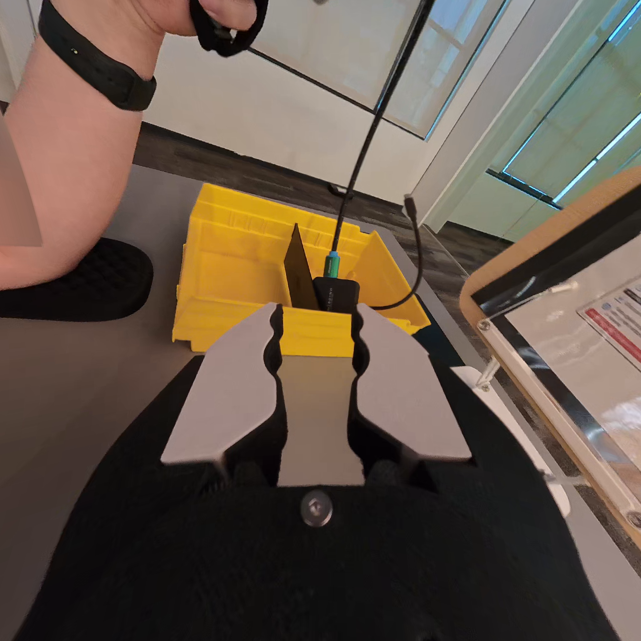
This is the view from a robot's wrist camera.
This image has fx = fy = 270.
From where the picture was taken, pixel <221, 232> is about 0.404 m away.
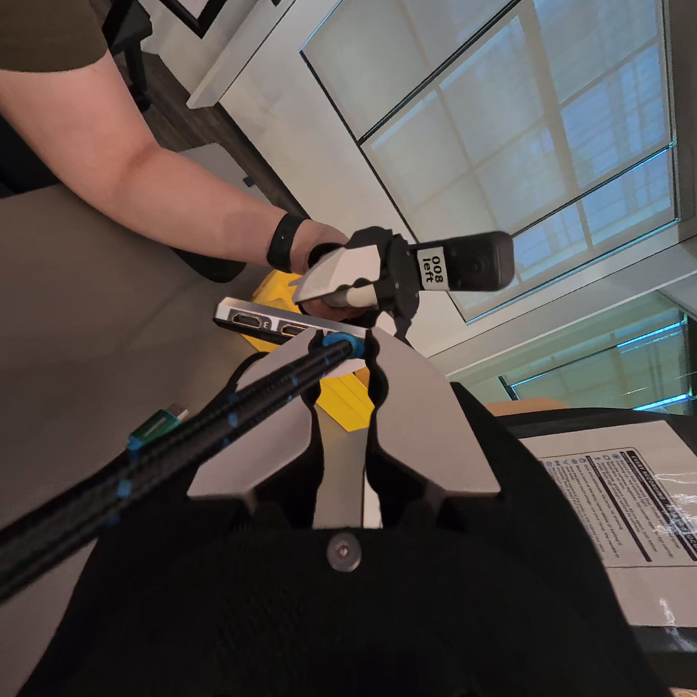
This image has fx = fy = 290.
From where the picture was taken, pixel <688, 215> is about 2.633 m away.
